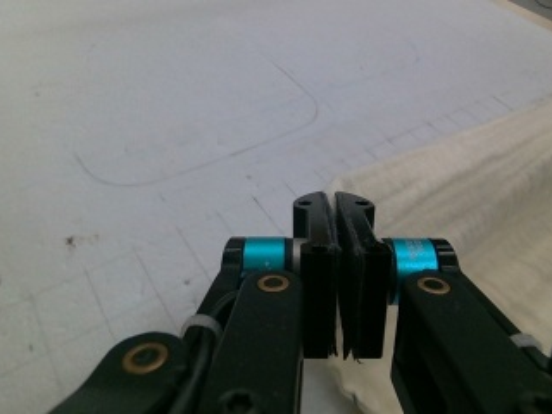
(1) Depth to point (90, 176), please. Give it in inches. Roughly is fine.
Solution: 7 in
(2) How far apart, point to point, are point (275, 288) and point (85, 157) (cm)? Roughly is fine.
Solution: 16 cm
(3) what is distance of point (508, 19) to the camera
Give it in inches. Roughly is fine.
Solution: 16 in
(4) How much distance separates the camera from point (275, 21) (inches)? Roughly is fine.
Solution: 13 in
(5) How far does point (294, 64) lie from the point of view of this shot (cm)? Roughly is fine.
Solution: 27 cm
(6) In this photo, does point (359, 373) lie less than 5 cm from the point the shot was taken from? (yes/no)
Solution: no
